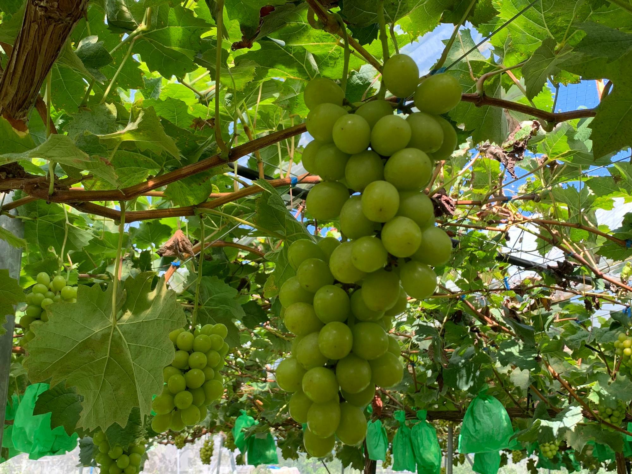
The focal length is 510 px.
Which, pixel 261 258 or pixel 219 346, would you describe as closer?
pixel 219 346

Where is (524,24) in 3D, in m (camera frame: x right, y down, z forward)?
(0.49, -0.50, 1.19)

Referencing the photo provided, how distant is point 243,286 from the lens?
2.43 meters

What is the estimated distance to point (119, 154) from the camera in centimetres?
120

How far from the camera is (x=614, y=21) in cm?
106

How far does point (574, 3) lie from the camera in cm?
104

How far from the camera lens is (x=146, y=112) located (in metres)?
0.87

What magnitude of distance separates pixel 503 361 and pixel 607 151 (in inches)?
103

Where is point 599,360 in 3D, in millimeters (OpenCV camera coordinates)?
(2150, 937, 3834)

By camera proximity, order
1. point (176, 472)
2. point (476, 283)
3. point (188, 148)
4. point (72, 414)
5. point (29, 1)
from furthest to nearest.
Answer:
point (176, 472), point (476, 283), point (72, 414), point (188, 148), point (29, 1)

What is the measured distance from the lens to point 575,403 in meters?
3.38

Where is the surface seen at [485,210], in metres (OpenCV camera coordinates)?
(0.80, -0.13, 2.38)

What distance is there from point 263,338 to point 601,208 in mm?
2941

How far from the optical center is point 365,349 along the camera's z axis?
607 millimetres

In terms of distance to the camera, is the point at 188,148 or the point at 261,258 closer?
the point at 188,148

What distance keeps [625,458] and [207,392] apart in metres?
6.87

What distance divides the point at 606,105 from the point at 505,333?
299cm

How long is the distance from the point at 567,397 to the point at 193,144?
11.6 feet

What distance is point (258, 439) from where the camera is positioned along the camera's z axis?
6.21m

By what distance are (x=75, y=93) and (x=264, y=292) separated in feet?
2.54

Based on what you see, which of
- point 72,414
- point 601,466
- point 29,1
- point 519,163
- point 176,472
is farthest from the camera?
point 176,472

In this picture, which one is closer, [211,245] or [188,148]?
[188,148]

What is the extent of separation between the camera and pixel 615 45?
69 centimetres
